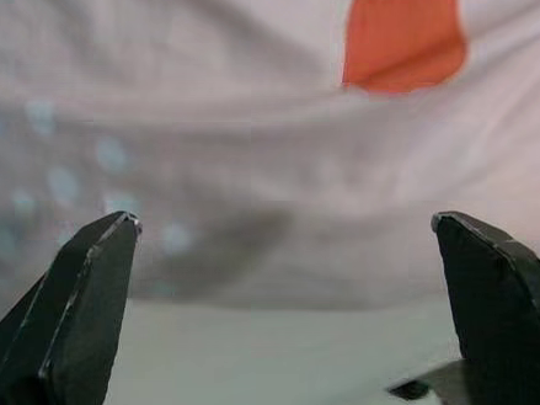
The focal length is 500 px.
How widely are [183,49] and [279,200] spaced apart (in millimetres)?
63

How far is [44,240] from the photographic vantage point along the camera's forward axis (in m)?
0.200

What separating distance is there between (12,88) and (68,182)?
0.038 metres

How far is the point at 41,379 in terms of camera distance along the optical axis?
0.067 m

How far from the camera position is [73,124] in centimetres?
17.2

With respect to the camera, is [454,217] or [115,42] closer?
[454,217]

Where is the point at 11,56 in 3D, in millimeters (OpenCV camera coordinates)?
(-87, -49, 164)

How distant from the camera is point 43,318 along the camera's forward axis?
2.90 inches

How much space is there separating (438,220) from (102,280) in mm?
73

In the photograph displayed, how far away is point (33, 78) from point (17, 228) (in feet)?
0.221

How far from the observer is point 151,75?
0.544 feet

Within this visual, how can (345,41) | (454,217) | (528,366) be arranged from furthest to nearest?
(345,41)
(454,217)
(528,366)

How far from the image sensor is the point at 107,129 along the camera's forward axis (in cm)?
17.1

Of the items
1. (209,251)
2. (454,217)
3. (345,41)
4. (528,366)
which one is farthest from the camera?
(209,251)

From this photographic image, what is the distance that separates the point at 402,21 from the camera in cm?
15.5

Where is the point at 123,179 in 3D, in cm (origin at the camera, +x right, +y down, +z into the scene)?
(-5.4, -0.9, 18.2)

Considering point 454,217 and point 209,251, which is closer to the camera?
point 454,217

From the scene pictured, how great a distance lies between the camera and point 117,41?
0.514 feet

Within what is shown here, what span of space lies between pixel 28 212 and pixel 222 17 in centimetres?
10.7

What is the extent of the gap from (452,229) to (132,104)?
0.371 feet

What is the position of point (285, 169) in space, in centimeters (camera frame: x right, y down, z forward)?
(0.6, -1.2, 17.9)

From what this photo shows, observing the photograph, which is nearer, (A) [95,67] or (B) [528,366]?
(B) [528,366]

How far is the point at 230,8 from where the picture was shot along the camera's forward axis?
0.511 feet
